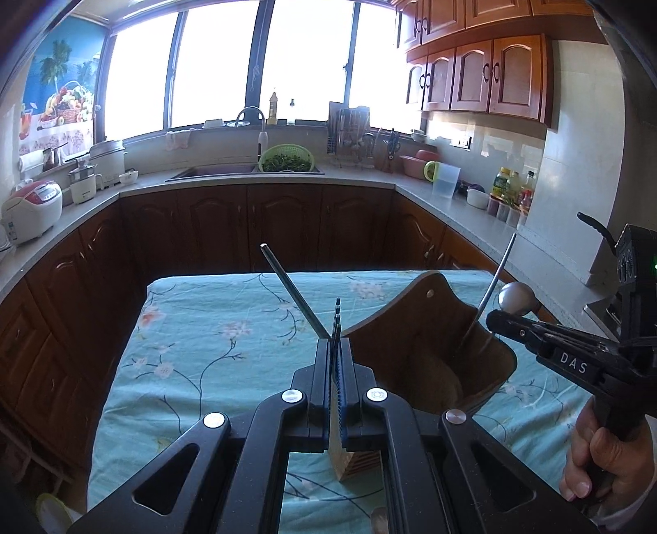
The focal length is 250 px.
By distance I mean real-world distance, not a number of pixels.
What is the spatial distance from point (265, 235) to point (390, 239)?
0.627 m

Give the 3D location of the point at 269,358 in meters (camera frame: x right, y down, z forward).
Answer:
(-0.079, 0.098, 0.309)

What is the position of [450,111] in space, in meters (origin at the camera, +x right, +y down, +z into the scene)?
(0.646, -0.924, 1.051)

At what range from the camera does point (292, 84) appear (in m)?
1.349

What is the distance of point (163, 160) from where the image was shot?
1.254 metres

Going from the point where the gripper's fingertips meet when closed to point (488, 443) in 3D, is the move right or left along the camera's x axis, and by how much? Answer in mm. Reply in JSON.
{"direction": "right", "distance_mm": 45}

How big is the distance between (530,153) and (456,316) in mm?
1265

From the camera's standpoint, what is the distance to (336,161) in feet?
4.736

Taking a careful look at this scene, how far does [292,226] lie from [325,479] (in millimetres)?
1122

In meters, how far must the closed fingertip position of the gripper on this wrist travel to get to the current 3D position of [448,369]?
0.092

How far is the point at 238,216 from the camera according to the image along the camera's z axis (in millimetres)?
1103

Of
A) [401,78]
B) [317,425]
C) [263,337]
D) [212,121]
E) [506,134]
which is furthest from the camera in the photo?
[401,78]

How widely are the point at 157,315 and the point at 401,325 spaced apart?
370 millimetres

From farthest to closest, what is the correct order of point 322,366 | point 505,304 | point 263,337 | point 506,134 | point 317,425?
point 506,134 → point 263,337 → point 505,304 → point 322,366 → point 317,425

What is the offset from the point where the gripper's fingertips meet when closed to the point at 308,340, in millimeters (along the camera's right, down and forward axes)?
(-30, 45, 210)

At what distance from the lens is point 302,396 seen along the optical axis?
0.076m

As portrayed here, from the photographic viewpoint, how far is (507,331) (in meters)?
0.166

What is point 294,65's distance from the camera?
1272mm

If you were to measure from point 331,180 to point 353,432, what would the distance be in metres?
1.171

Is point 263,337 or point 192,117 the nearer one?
point 263,337

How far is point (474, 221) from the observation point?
0.800 metres

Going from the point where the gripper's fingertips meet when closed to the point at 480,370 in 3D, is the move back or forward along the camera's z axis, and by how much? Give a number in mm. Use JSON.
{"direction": "forward", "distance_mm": 53}

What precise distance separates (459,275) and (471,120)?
46.45 inches

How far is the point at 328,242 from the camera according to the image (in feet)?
4.249

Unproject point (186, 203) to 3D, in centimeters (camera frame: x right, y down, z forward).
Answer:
(-66.1, -35.5, 99.3)

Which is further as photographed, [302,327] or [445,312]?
[302,327]

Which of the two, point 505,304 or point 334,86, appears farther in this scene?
point 334,86
